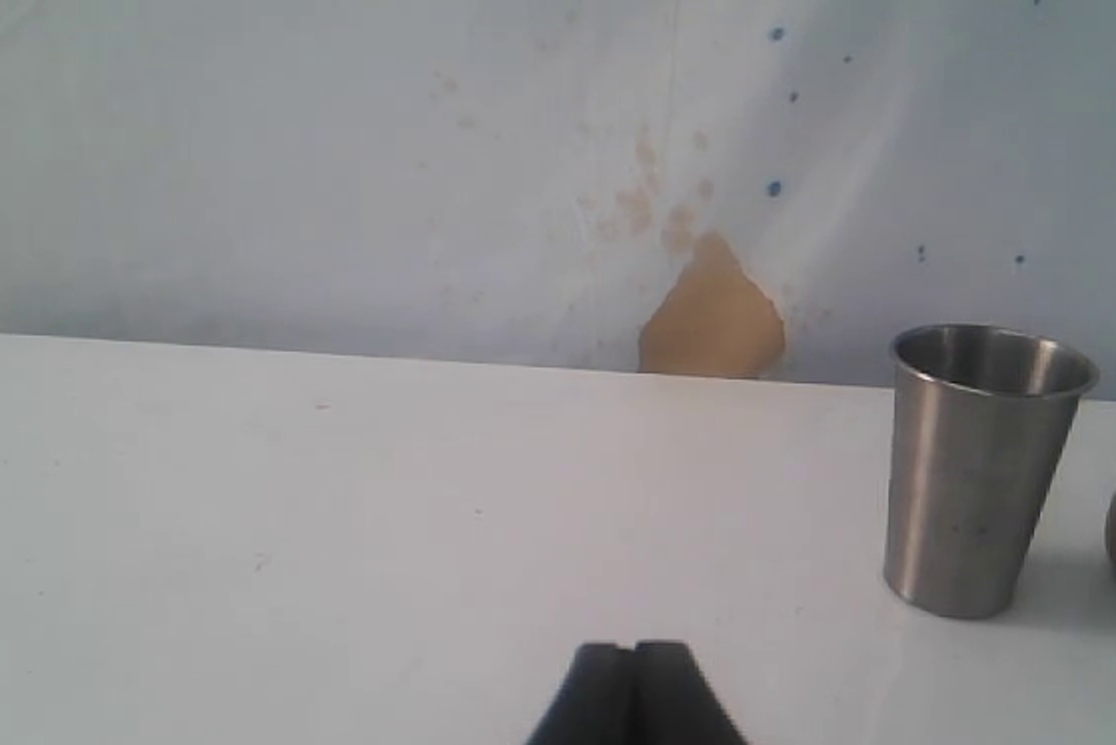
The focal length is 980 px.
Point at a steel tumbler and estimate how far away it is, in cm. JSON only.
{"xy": [983, 470], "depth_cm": 43.7}
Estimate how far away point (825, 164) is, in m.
0.732
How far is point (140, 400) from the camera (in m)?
0.693
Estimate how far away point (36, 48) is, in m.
0.755
